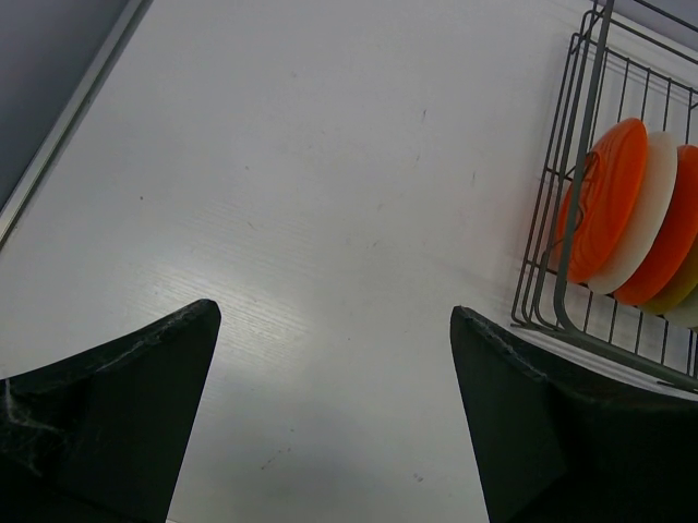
In this photo, of the surface at x=450, y=39 and the surface at x=33, y=349, the more distant one is the surface at x=450, y=39.
Going straight from the surface at x=450, y=39 to the surface at x=484, y=381 covers 476 mm.
Measured from the camera, the surface at x=195, y=86 is 409 mm away.
The Euclidean distance from the surface at x=265, y=394 to the surface at x=237, y=48 measures 337 mm.
The camera is separated from the surface at x=488, y=316 by 416 mm.
From the lens, the surface at x=237, y=48 is about 427 mm away.
